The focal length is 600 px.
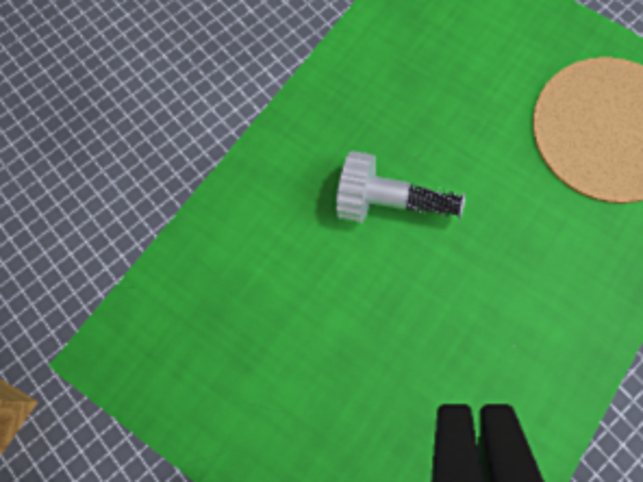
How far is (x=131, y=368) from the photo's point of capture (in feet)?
1.134

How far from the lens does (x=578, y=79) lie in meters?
0.346

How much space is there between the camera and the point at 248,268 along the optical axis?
13.79 inches

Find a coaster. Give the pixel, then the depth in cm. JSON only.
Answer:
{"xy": [613, 131], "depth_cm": 33.4}

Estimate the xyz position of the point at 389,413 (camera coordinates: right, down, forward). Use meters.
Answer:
(0.038, 0.089, 0.318)

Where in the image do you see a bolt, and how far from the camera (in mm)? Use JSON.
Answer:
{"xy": [385, 192], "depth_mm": 322}

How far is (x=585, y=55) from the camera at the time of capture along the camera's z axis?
353 mm

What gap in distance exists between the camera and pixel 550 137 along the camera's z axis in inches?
13.34

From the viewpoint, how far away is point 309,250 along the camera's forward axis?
34.7cm

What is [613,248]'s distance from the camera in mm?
321

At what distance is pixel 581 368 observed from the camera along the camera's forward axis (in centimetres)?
30.8
